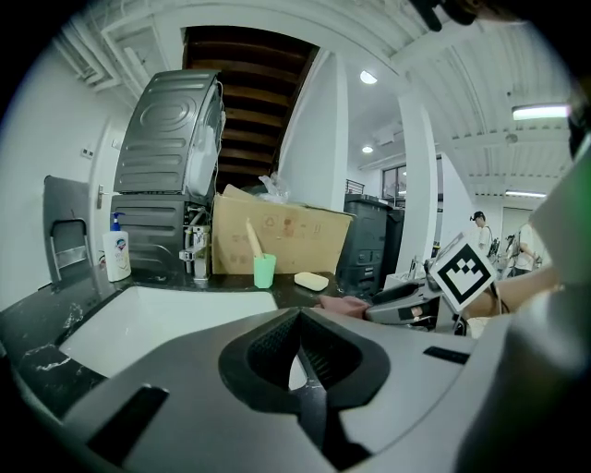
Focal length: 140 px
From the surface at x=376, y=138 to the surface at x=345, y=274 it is five hundred ninety-three centimetres.
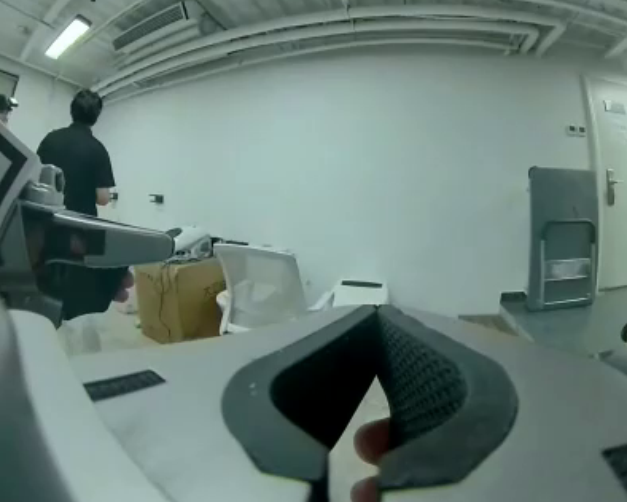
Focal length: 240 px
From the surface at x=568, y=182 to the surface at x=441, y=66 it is one hundred forty-six centimetres.
